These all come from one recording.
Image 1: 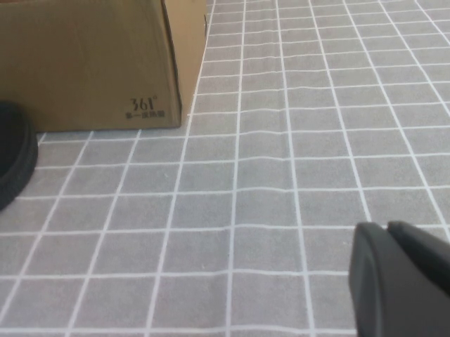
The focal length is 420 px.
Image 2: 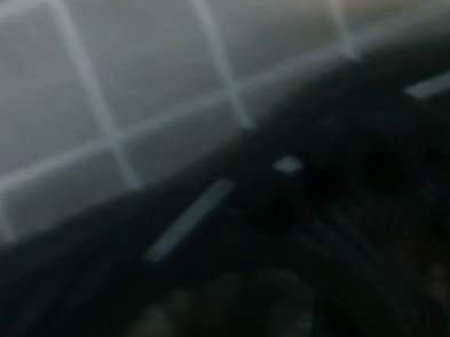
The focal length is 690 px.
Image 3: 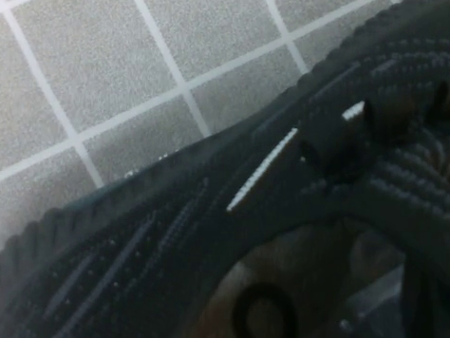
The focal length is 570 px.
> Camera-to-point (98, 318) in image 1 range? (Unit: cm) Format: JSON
{"result_cm": 26.0}
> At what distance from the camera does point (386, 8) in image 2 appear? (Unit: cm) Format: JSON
{"result_cm": 22.2}
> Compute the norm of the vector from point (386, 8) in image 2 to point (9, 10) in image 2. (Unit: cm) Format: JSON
{"result_cm": 11.5}
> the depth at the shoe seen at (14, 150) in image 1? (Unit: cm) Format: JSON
{"result_cm": 37.4}
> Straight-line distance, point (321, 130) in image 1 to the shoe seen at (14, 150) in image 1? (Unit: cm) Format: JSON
{"result_cm": 27.4}
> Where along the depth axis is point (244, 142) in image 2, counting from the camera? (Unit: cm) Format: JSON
{"result_cm": 21.2}
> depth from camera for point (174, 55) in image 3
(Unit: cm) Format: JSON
{"result_cm": 18.7}
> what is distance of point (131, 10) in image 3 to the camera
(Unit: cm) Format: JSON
{"result_cm": 18.5}
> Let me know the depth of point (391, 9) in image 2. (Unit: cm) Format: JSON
{"result_cm": 22.3}
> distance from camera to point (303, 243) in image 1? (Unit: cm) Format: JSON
{"result_cm": 28.9}
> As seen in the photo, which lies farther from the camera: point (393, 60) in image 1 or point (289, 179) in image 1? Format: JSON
{"result": "point (393, 60) in image 1"}
